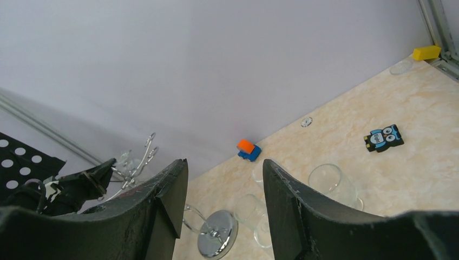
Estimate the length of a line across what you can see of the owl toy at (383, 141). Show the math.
Real size ≈ 4.8 cm
Endpoints: (379, 129), (386, 149)
Size in pixels = √((386 − 379)² + (149 − 129)²) = 21 px
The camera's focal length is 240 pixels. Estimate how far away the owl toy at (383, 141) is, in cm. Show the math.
Distance from the camera = focal length × real size ÷ size in pixels = 240 × 4.8 ÷ 21 = 54.9 cm
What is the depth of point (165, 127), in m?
0.89
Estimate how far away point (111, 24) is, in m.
0.67
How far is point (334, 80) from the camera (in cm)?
71.2
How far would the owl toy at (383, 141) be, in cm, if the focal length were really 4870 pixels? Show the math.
Distance from the camera = focal length × real size ÷ size in pixels = 4870 × 4.8 ÷ 21 = 1113.1 cm
